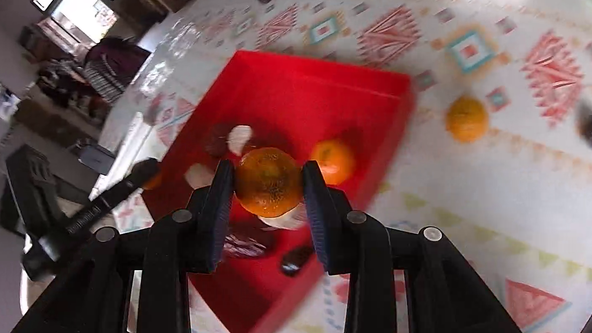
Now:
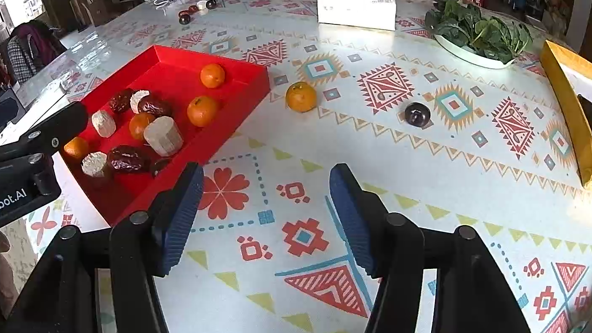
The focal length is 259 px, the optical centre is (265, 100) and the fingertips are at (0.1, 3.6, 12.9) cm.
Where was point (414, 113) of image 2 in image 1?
out of view
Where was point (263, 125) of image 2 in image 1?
[420, 169]
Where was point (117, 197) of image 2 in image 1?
[234, 297]
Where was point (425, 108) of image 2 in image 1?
out of view
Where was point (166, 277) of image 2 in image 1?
out of view
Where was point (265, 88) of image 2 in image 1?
[411, 104]
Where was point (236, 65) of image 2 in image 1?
[362, 75]
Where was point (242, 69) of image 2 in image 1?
[372, 80]
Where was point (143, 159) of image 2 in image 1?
[264, 241]
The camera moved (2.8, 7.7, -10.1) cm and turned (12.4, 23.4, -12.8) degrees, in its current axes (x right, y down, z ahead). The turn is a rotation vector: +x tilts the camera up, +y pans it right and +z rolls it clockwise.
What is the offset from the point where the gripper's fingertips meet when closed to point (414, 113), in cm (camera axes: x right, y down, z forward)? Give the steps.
Same point in image 1: out of view, so can't triangulate
Estimated depth ≈ 22.6 cm
Right of the camera ≈ 14.8 cm
Down from the camera ≈ 1.3 cm
Offset = (right, down, depth) − fingertips = (14.8, 1.3, 22.6) − (0.1, 3.6, 12.9) = (14.7, -2.3, 9.7) cm
Between the fingers? no
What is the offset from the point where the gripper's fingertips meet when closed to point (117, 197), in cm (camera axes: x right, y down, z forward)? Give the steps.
Same point in image 1: (234, 297)
Lens distortion: too large to triangulate
Estimated depth ≈ 21.8 cm
Right of the camera ≈ -15.0 cm
Down from the camera ≈ 9.8 cm
Offset = (right, down, depth) − fingertips = (-15.0, 9.8, 21.8) − (0.1, 3.6, 12.9) = (-15.1, 6.2, 8.9) cm
Between the fingers? no
